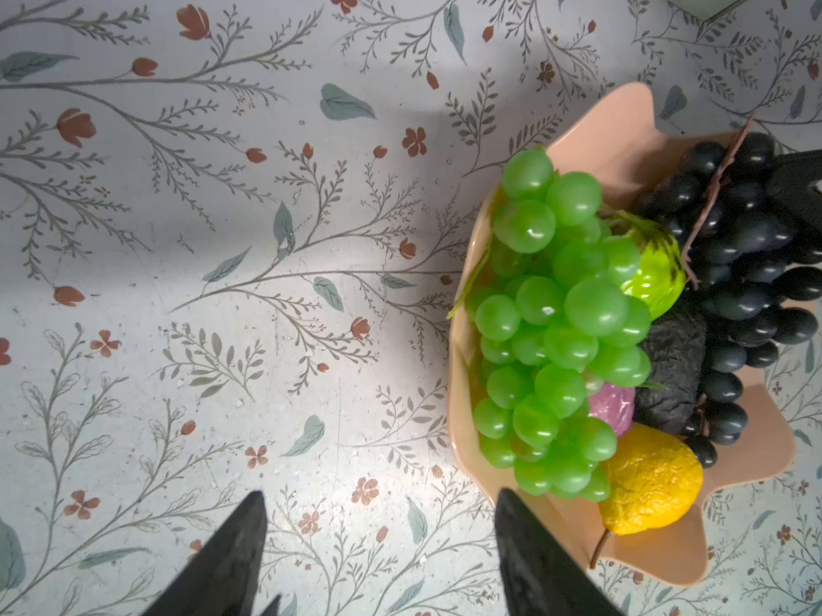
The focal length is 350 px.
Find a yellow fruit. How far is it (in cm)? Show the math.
Position in the image: (652, 469)
Edge pixels: (612, 532), (678, 440)
Span in pixels = sqrt((678 - 612)^2 + (532 - 440)^2) = 113 px
Physical span: about 5.9 cm
Distance from the camera = focal length * physical span / span in pixels = 350 * 5.9 / 113 = 18.3 cm
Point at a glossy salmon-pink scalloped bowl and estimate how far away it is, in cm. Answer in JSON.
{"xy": [614, 145], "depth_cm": 19.3}
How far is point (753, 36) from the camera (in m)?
0.29
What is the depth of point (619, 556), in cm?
19.4
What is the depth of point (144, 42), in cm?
17.0
